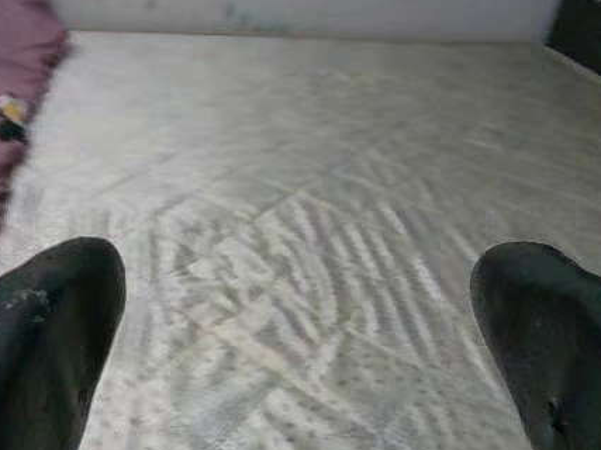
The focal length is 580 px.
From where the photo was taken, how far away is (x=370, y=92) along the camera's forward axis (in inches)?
46.16

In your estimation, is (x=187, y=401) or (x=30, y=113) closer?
(x=187, y=401)

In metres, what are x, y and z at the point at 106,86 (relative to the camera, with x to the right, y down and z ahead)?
(-0.363, -0.259, 1.050)

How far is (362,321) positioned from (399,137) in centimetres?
47.9

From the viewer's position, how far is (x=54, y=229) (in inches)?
26.94

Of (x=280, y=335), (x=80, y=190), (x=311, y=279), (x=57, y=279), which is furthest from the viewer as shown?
(x=80, y=190)

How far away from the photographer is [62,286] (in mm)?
74

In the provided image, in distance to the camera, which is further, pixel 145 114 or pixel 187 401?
pixel 145 114

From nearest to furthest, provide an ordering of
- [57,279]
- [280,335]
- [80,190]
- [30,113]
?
[57,279]
[280,335]
[80,190]
[30,113]

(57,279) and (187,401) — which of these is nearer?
(57,279)

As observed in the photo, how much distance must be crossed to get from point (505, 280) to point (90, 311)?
65 millimetres

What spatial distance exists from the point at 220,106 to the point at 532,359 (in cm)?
99.2

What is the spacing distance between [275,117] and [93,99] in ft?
1.065

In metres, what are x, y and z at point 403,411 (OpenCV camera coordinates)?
(0.093, 0.169, 0.522)

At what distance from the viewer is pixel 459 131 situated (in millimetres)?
1052

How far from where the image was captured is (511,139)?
1.048m

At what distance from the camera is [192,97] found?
3.441 feet

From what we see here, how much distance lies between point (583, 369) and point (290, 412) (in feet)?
1.512

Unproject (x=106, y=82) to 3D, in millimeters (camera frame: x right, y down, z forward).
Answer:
(-369, -271, 1069)

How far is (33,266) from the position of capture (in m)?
0.078

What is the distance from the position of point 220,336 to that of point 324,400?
0.123 meters

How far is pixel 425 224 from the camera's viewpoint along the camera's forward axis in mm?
785

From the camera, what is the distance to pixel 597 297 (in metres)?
0.073
